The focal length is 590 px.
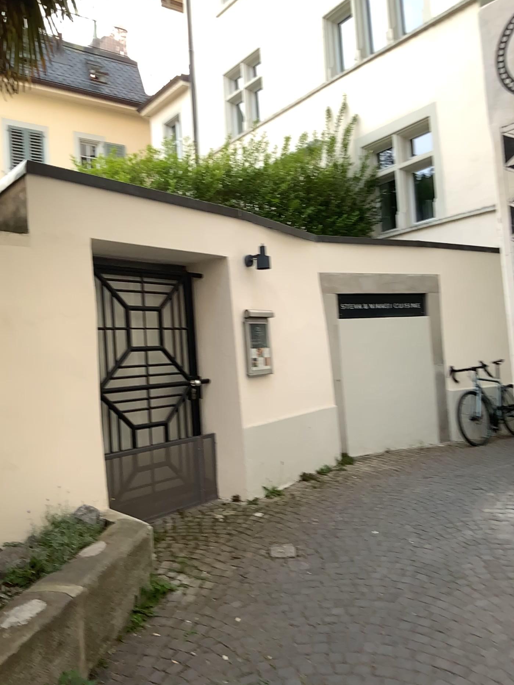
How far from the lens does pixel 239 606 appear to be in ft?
10.5

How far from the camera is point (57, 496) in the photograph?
363 centimetres

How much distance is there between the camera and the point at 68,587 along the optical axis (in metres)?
2.57

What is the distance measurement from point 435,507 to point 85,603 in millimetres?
2978

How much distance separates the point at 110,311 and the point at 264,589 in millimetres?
2390

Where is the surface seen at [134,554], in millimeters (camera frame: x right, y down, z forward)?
(-659, 1142, 3198)

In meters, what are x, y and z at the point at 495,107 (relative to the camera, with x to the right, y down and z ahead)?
(1.99, -1.96, 4.90)

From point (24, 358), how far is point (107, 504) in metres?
1.13

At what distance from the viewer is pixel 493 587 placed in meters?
3.27

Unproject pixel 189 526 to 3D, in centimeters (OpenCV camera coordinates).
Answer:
(-50, 138, 443)

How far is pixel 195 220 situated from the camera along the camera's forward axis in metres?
4.82

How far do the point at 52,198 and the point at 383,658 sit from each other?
10.5ft

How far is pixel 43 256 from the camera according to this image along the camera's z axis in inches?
145

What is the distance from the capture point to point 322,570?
3593 millimetres

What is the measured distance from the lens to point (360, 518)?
4.50 metres

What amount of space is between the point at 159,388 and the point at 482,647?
3.12m

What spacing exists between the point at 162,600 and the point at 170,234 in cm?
261

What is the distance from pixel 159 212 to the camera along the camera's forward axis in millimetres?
4491
